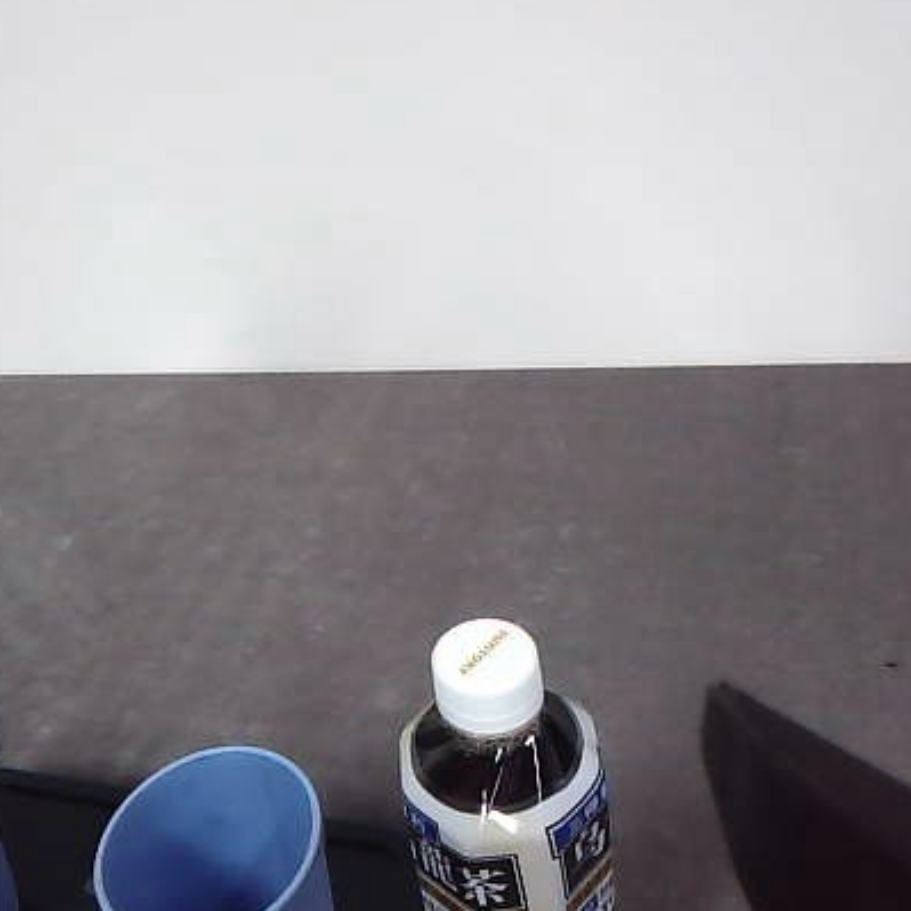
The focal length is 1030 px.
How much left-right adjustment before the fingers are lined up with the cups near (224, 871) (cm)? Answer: 5 to the left
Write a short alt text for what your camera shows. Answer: Bottled drink beside a blue cup
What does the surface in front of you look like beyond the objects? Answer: Dark grey, slightly mottled surface
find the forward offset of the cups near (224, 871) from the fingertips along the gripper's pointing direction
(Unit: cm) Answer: 23
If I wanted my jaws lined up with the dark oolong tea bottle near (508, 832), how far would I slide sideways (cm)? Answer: 4 to the right
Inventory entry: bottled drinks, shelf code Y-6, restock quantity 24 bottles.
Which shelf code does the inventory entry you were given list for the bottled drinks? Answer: The bottled drinks are listed under shelf code Y-6.
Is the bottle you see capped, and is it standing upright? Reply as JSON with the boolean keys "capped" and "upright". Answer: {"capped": true, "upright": true}
